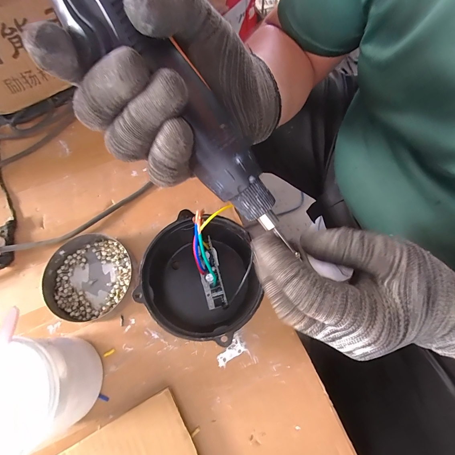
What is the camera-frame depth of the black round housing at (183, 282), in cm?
31.2
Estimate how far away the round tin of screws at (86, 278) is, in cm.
34.2
